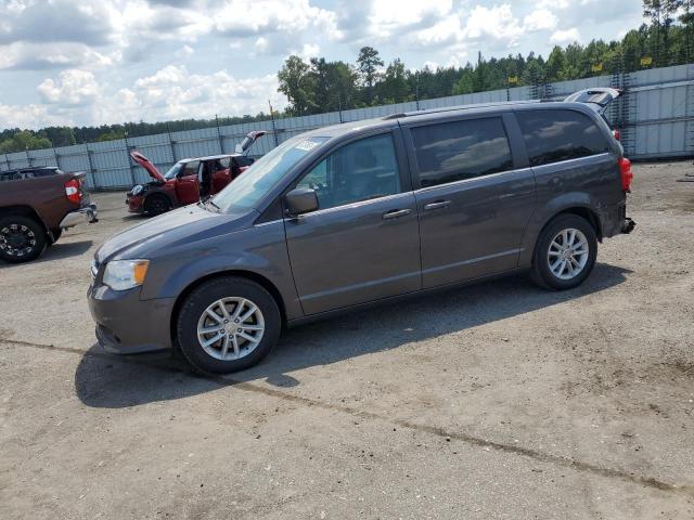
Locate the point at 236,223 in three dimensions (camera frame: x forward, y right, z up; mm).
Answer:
(4559, -870, 287)

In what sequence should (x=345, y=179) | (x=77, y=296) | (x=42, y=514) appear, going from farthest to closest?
(x=77, y=296), (x=345, y=179), (x=42, y=514)

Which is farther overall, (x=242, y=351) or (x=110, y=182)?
(x=110, y=182)

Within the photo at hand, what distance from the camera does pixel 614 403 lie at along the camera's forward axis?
3572mm

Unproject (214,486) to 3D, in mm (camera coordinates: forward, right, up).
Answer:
(3104, -715, -1223)

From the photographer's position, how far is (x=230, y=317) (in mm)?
4523

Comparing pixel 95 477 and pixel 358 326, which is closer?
pixel 95 477

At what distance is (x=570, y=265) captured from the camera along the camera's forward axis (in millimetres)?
5793

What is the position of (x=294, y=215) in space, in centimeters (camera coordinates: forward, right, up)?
(462, -42, 36)

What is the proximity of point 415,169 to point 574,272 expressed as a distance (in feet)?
6.82

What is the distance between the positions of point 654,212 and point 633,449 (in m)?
7.17

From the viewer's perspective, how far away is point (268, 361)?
4.75 m

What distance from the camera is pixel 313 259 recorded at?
4691mm

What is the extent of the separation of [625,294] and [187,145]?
2523 centimetres

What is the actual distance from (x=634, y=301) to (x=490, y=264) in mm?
1345

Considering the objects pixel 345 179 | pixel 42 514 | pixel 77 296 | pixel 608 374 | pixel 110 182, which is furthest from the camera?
pixel 110 182

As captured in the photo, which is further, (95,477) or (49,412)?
(49,412)

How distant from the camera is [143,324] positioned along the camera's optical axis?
14.3ft

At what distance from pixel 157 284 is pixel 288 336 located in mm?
1397

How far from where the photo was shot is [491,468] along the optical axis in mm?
3025

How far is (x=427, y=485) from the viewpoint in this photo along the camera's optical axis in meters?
2.94

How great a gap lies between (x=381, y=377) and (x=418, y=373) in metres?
0.27

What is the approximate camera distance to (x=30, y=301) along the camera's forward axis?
24.7ft
